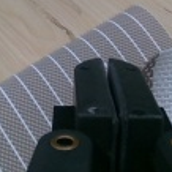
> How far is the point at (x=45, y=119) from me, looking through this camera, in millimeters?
About 209 millimeters.
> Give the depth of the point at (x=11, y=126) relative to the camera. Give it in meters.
About 0.205 meters.
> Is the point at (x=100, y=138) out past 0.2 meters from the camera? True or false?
False.
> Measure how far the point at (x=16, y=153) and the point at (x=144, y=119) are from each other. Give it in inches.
About 5.5 inches.
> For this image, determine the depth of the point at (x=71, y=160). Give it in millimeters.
About 68 millimeters.
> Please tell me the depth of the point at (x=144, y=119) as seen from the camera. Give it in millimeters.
About 78 millimeters.
